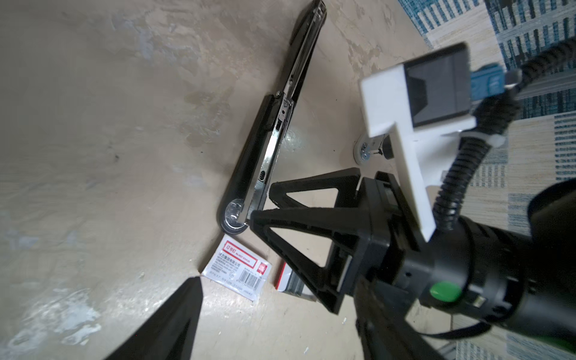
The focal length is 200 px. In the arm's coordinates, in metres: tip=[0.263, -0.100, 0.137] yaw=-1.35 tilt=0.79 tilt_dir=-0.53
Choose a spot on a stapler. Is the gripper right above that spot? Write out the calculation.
Stapler: pixel (265, 130)
Where the gripper would land: (201, 239)
Gap right in the picture ≈ 0.060 m
Gap up in the picture ≈ 0.106 m
Picture right, in the arm's axes = (cos(yaw), sin(yaw)) = (cos(-1.35), sin(-1.35)) = (0.219, -0.976)
Picture up, in the arm's axes = (-sin(yaw), cos(yaw)) = (0.976, 0.219)
Move = gap right · picture right + gap up · picture up = 0.060 · (0.219, -0.976) + 0.106 · (0.976, 0.219) = (0.117, -0.035) m
Target = tip + move = (0.263, -0.100) + (0.117, -0.035) = (0.380, -0.135) m
Length of the move = √(0.117² + (-0.035)²) = 0.122 m
Lined up (within 0.02 m)? 0.122 ≥ 0.02, so no
